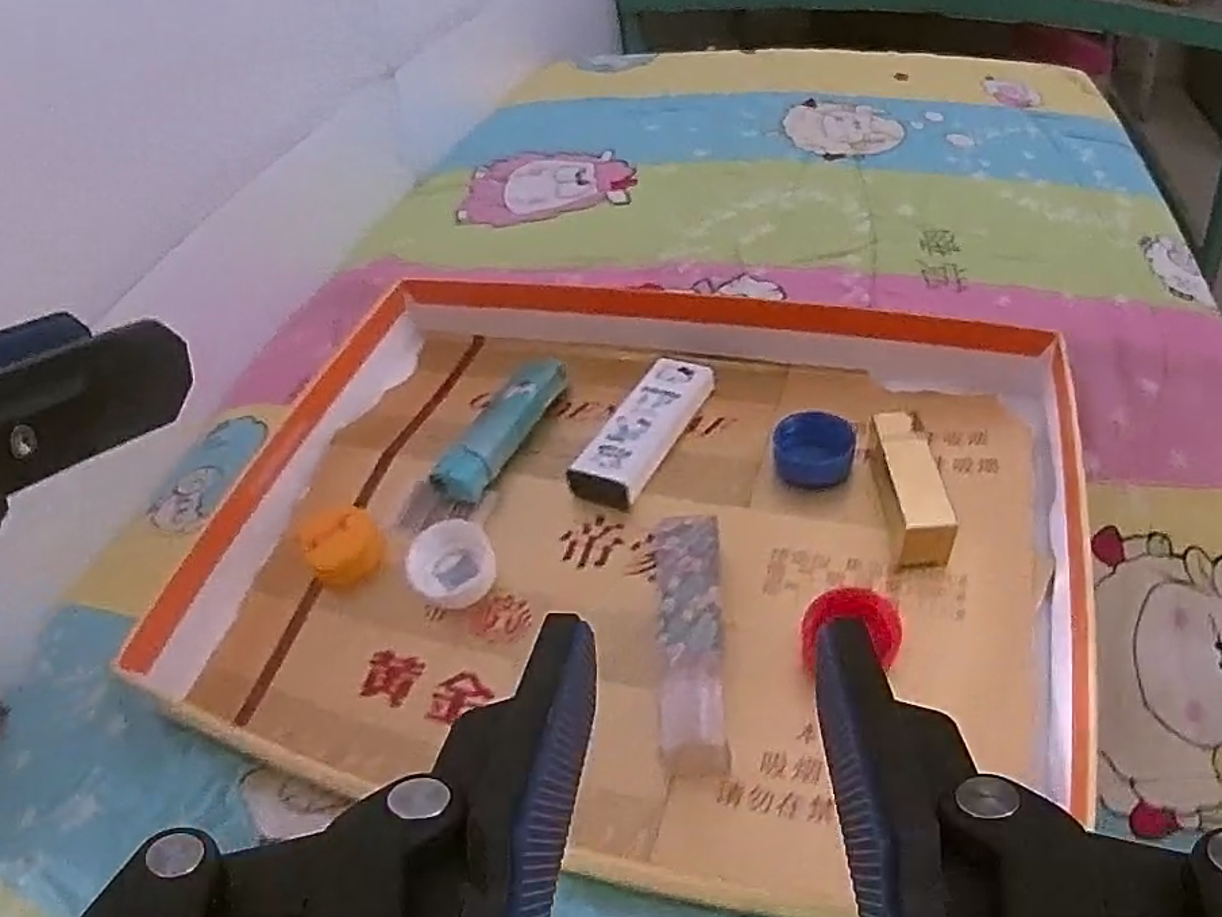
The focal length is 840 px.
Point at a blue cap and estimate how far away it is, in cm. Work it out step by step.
Pixel: (812, 444)
Endpoints: (771, 451), (856, 451)
Span in pixels = 856 - 771 = 85 px
Real span ≈ 3.2 cm
Distance from the camera = focal length × real span / span in pixels = 840 × 3.2 / 85 = 31.6 cm
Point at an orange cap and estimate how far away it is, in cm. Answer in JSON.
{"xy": [340, 546], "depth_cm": 28.1}
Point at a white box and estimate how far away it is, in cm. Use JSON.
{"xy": [644, 413], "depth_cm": 31.9}
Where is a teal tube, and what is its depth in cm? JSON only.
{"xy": [496, 440], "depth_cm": 31.3}
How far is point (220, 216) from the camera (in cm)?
37.7
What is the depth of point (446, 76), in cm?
58.2
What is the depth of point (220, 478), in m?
0.334
